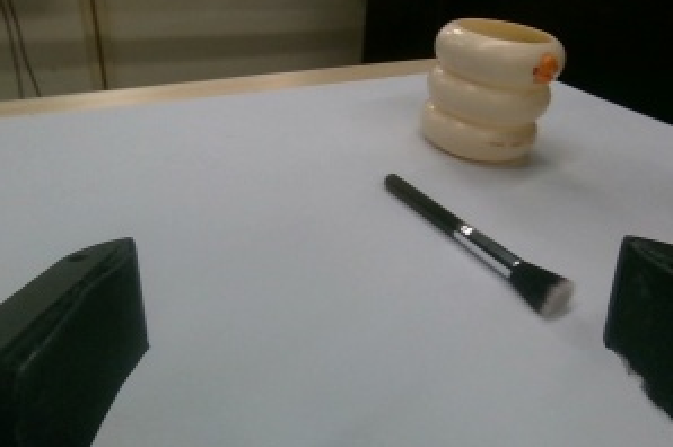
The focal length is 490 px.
Grasp planning: width of the cup?
Roughly 0.098 metres.

Q: distance between the makeup brush at pixel x=543, y=287 and the cup at pixel x=500, y=57?
Roughly 0.185 metres.

